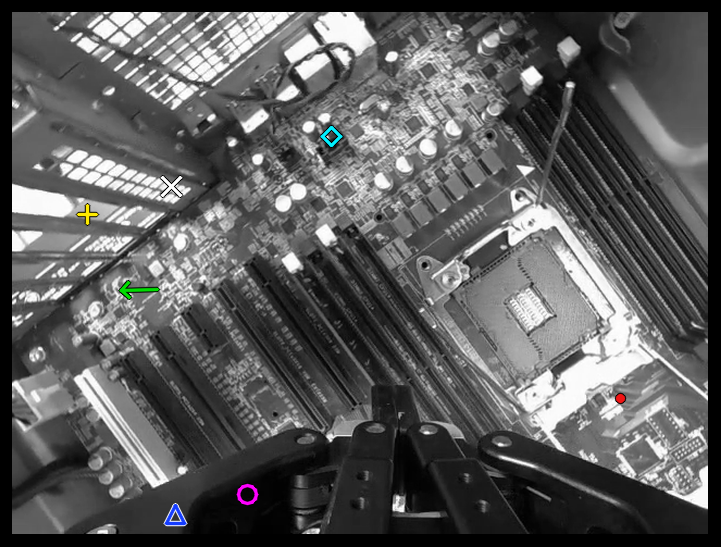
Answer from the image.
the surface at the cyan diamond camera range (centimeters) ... 21.2
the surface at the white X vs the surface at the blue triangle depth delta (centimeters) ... 11.3
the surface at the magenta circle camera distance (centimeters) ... 8.8
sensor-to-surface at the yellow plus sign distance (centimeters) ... 16.7
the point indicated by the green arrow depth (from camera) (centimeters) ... 22.4
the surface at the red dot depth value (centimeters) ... 20.9
